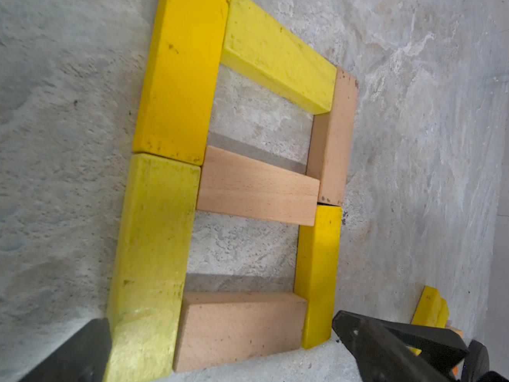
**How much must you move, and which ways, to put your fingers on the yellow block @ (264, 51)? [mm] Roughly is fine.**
17 right, 83 up, 88 forward

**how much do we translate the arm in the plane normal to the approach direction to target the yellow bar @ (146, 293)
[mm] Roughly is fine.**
35 left, 1 up

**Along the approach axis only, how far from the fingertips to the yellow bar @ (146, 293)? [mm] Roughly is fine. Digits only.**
13

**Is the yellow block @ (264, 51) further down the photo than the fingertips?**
no

